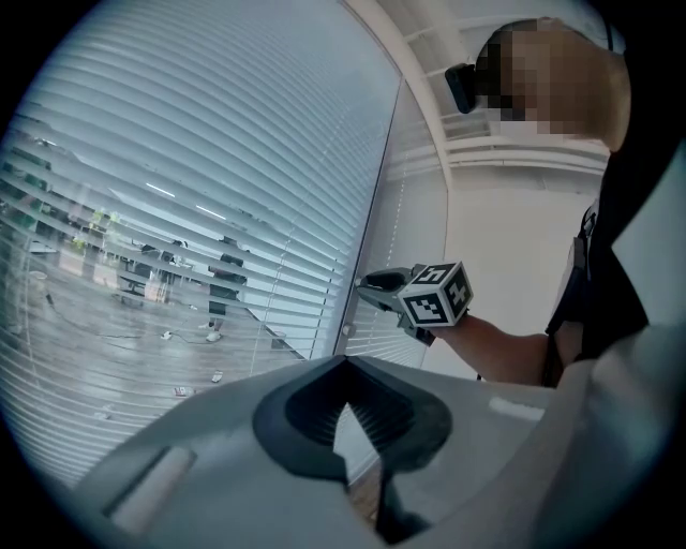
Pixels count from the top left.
Query: Say whether pixel x=202, y=311 sits closer to the lens than pixel x=248, y=252 does.
Result: yes
Query: Pixel x=489, y=203 to pixel x=202, y=311, how far (inches)?
Result: approx. 88.8 inches
Query: What's the distance from my viewpoint to pixel x=489, y=203 (inches)?
Result: approx. 52.5 inches
Query: i need the depth for pixel x=247, y=199
Give it in inches.
Result: approx. 7.6 inches
